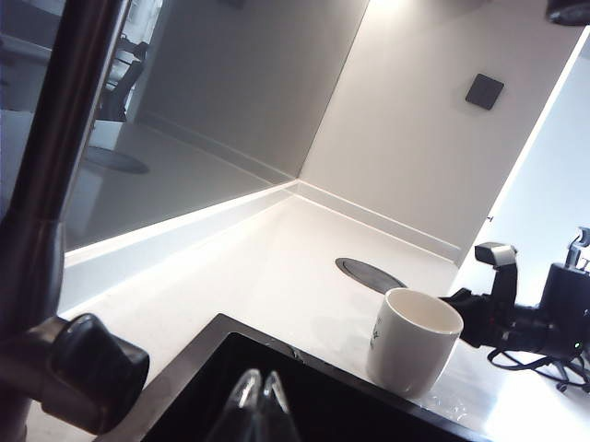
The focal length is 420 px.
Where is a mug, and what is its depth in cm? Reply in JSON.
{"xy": [415, 344], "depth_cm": 44.3}
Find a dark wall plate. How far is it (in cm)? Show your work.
Pixel: (483, 91)
Edges: (471, 86), (497, 97)
Apparent size = √((497 - 471)² + (97 - 86)²) = 28 px
Actual size ≈ 8.1 cm
Depth = focal length × actual size / apparent size = 420 × 8.1 / 28 = 121.5 cm
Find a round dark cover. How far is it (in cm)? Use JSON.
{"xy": [369, 274], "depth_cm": 83.8}
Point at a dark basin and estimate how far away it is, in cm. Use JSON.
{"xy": [304, 396], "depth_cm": 44.3}
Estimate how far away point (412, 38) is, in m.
1.229
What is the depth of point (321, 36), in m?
0.949
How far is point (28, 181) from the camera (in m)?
0.194
